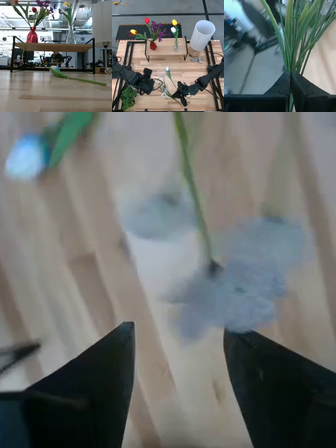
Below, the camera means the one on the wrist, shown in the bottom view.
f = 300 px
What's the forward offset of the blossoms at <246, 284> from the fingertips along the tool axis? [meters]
0.195m more.

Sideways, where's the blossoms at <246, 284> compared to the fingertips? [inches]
Close to 3.3in right.

